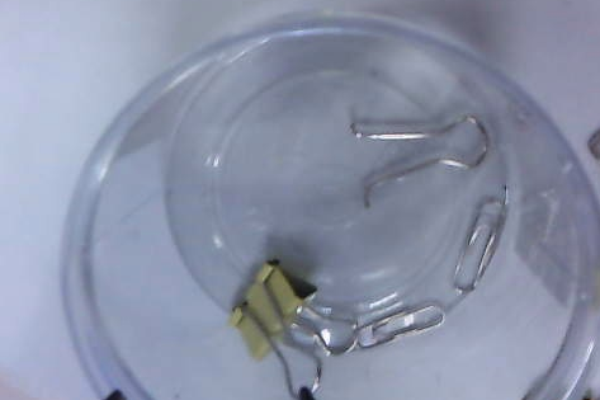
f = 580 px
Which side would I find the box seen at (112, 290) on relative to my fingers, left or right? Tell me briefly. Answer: Horizontally, the box seen at (112, 290) is offset from the gripper to the left.
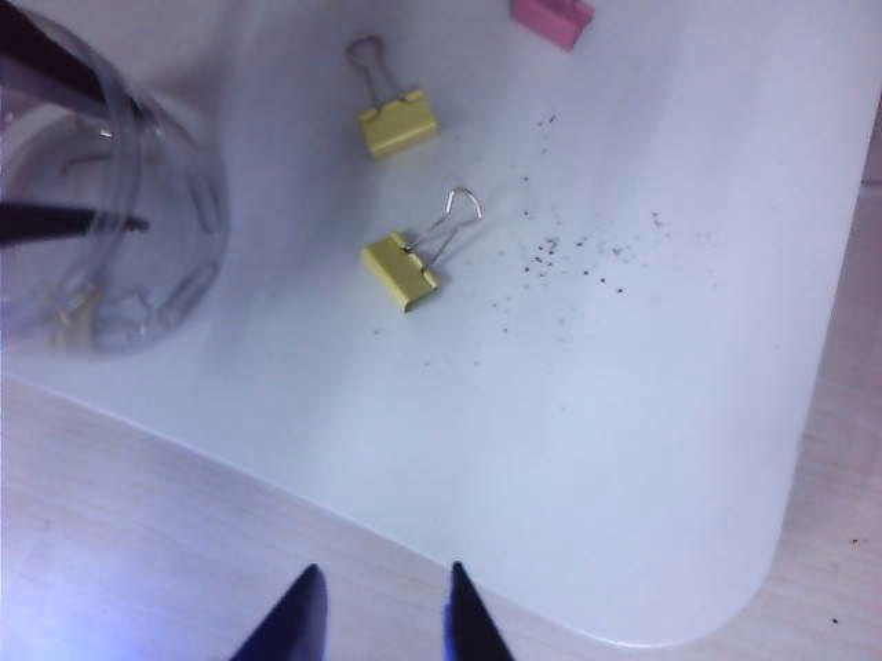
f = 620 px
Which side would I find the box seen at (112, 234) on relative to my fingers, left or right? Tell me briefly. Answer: Horizontally, the box seen at (112, 234) is offset from the gripper to the left.
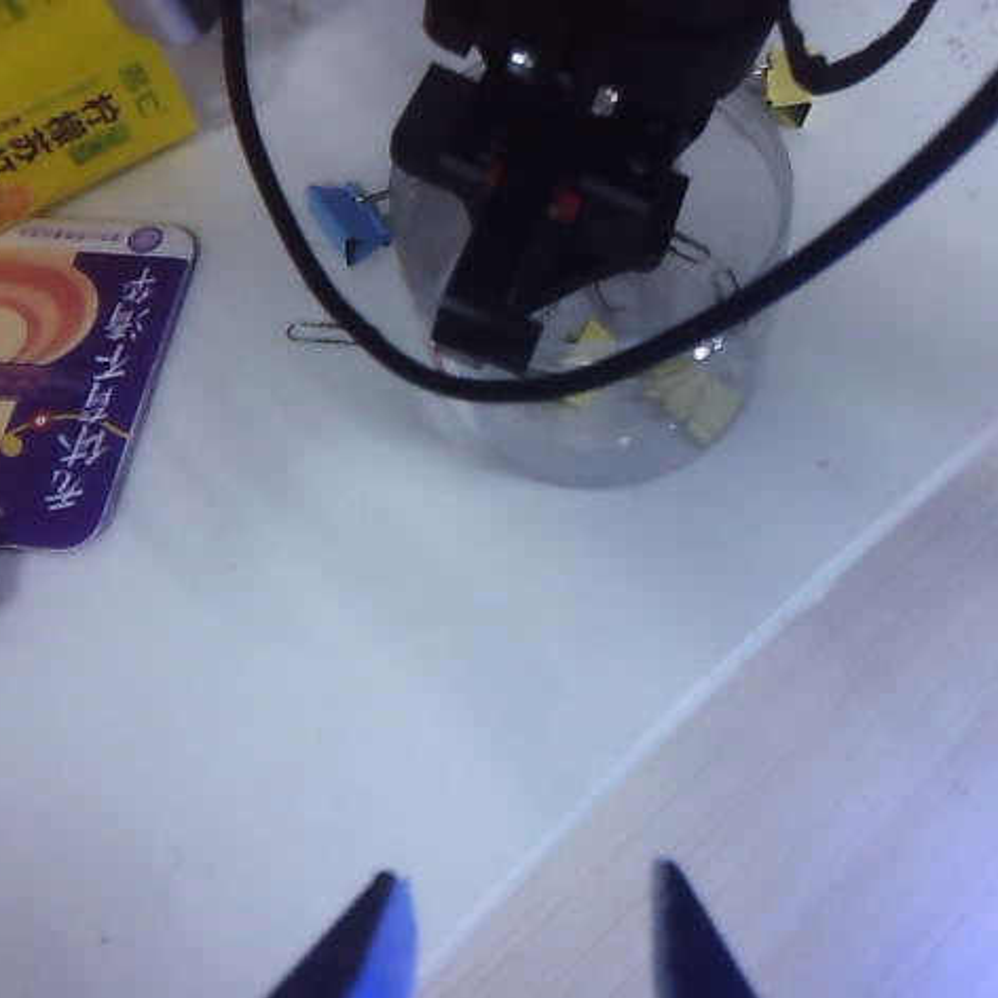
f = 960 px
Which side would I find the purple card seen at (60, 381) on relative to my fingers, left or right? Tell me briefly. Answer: Horizontally, the purple card seen at (60, 381) is offset from the gripper to the left.
